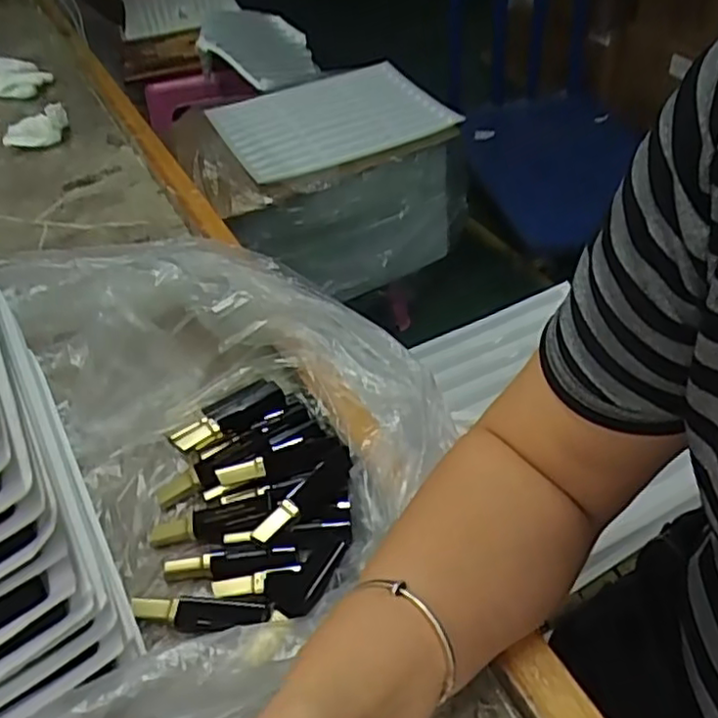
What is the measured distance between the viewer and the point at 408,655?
0.925 feet

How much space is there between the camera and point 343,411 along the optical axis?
460mm

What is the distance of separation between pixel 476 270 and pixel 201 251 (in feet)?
3.89

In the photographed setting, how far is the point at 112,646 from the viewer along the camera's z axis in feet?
1.10

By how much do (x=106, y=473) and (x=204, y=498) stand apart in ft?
0.28

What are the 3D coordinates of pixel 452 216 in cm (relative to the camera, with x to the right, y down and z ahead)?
(20.4, -31.1, 146.5)

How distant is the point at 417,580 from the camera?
30.6 cm

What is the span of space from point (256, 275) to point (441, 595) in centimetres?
29.6

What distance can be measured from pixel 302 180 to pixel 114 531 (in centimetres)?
85.9

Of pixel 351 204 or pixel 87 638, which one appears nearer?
pixel 87 638

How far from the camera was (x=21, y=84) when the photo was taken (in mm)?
959

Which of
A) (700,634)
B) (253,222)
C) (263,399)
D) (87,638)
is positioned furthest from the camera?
(253,222)

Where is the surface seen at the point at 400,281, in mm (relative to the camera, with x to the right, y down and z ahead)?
(91, -170, 1468)

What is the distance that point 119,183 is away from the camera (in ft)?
2.55

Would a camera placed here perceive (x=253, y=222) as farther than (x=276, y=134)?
No

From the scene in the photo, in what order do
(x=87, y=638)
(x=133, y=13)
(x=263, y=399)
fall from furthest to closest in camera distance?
(x=133, y=13) → (x=263, y=399) → (x=87, y=638)

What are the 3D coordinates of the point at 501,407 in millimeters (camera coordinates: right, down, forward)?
(82, 28, 386)

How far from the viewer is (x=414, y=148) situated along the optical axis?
1.26 meters

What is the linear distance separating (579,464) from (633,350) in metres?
0.07

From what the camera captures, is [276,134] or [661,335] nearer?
[661,335]

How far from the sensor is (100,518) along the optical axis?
1.490ft

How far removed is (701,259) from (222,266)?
0.37 meters

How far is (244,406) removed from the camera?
508mm
